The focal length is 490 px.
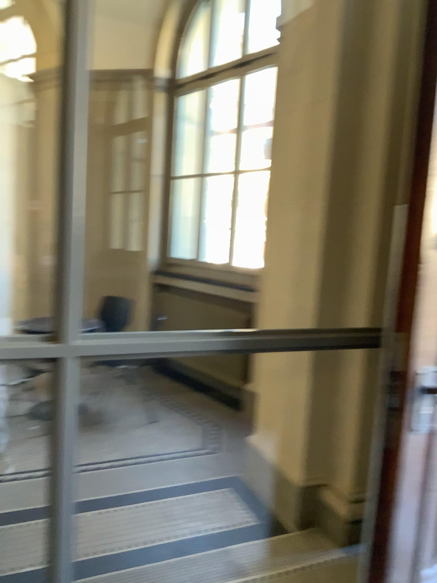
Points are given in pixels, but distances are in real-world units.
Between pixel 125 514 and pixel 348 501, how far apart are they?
117 cm

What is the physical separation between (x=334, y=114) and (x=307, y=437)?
166 cm

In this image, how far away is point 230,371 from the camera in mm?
4824

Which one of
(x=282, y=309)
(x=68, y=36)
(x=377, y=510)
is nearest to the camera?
(x=68, y=36)

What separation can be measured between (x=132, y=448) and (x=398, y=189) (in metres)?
2.35

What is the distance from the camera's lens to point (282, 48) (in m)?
2.78

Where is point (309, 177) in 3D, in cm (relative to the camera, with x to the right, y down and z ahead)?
(48, -59, 260)

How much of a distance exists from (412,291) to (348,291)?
3.19 ft

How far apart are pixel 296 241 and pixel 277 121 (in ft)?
2.39

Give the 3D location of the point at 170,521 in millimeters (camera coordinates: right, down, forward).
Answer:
(-255, 1211, 2564)

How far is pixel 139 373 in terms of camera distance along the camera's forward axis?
4.93 m

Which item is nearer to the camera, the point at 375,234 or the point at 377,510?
the point at 377,510

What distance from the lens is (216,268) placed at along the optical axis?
4734 millimetres

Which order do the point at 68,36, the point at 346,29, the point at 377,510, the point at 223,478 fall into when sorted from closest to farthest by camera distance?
1. the point at 68,36
2. the point at 377,510
3. the point at 346,29
4. the point at 223,478

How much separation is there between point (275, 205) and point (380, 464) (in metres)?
1.69

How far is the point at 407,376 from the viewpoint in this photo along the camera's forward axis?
1548 mm

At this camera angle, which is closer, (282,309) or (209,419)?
(282,309)

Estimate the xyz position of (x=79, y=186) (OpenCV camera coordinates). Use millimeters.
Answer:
(-394, -290, 1383)

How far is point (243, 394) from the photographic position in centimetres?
441

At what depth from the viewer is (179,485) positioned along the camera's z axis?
2.93m

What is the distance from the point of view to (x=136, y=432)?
359cm

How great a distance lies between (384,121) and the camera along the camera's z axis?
2.39 m

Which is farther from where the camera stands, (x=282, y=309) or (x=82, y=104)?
(x=282, y=309)
